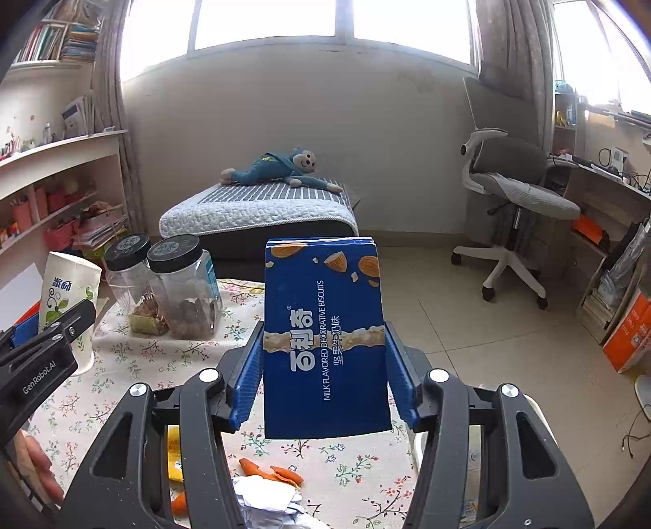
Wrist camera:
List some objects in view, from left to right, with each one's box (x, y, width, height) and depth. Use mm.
clear plastic jar: [104, 234, 64, 100], 305 mm
clear plastic jar: [147, 235, 76, 105], 331 mm
bed: [159, 181, 200, 100], 598 mm
blue plush monkey: [221, 149, 122, 44], 866 mm
orange carrot: [270, 466, 34, 20], 192 mm
gray office chair: [451, 64, 129, 245], 882 mm

